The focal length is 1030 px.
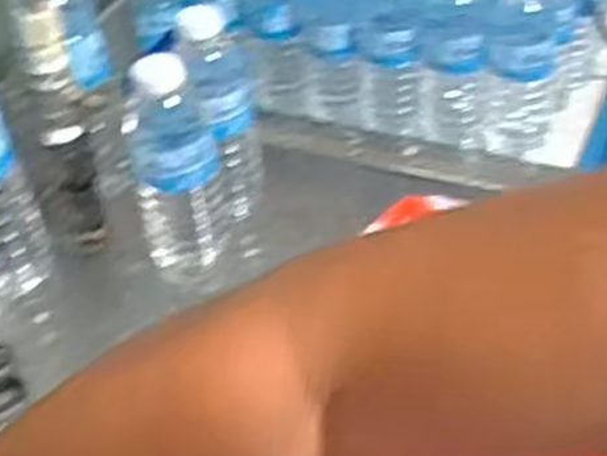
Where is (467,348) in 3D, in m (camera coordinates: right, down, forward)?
(0.046, 0.034, 0.286)

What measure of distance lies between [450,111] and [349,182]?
11.5 centimetres

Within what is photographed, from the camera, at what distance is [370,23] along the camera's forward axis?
0.898 m

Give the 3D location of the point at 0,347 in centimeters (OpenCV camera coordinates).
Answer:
(-20.7, 8.1, 72.0)

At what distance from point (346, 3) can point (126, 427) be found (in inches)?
25.02

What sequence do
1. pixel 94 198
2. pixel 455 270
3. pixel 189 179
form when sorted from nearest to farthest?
1. pixel 455 270
2. pixel 189 179
3. pixel 94 198

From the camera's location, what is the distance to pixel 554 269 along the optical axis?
268mm

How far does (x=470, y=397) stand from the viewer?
29.1 centimetres

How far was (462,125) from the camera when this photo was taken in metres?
0.892

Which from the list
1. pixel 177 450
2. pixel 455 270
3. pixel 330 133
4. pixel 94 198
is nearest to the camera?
pixel 455 270

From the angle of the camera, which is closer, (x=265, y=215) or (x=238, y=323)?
(x=238, y=323)

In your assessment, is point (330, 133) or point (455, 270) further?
point (330, 133)

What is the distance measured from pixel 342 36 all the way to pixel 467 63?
4.67 inches

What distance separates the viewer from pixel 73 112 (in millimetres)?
719

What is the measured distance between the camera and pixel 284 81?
91.6 centimetres

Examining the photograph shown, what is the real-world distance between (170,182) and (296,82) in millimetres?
242

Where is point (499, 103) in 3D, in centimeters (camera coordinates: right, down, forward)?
(16.7, -10.6, 86.8)

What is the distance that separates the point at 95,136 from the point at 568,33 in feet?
1.376

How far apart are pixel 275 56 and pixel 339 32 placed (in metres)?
0.063

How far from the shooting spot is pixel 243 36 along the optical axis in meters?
0.938

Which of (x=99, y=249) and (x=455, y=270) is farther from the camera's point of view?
(x=99, y=249)

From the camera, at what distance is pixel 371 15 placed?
897 mm

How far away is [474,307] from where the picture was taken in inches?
11.13
